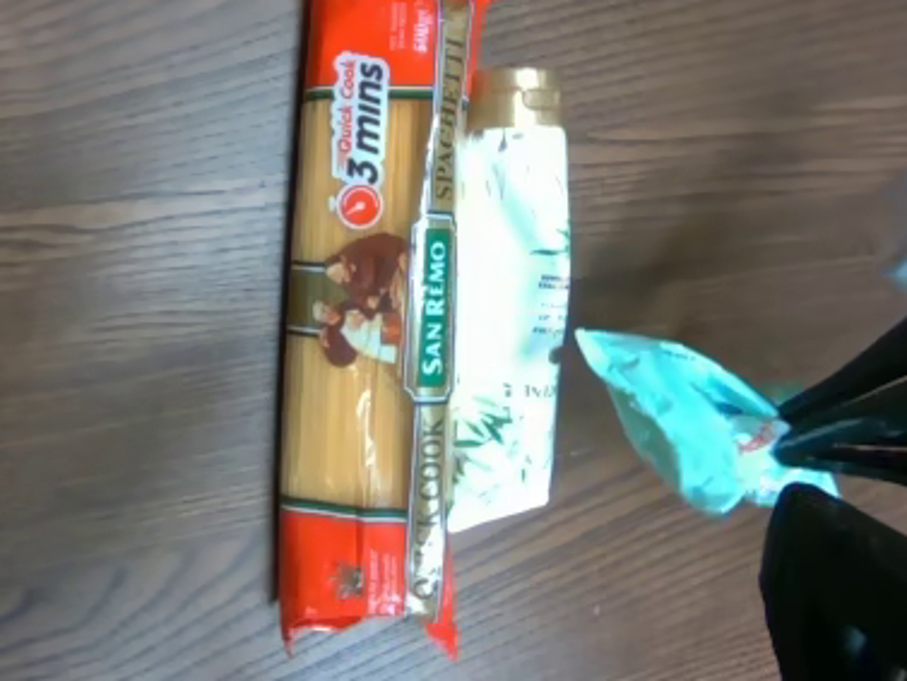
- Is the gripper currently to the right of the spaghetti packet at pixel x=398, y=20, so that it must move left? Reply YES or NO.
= NO
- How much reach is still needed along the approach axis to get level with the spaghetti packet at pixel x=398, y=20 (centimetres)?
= 27.3
